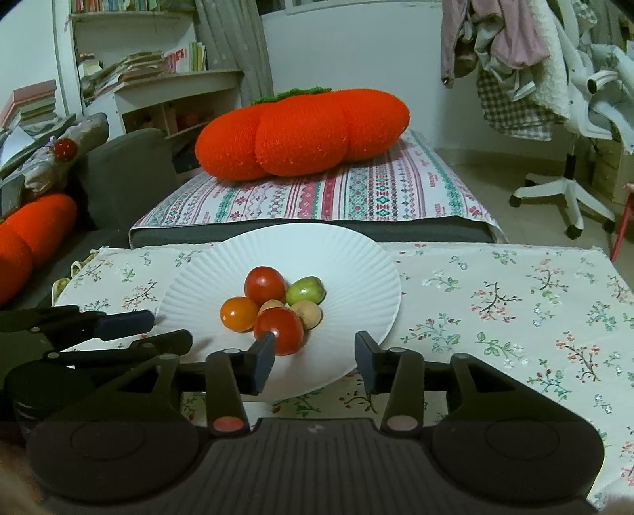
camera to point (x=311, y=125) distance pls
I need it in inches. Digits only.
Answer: 13.2
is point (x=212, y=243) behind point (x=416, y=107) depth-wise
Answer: No.
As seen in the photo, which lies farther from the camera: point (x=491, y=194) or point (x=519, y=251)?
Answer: point (x=491, y=194)
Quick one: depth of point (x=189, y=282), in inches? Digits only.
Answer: 10.8
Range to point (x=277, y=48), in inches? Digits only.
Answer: 56.7
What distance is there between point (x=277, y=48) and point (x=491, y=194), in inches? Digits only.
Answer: 58.8
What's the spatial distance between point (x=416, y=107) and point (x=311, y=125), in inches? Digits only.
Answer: 58.2
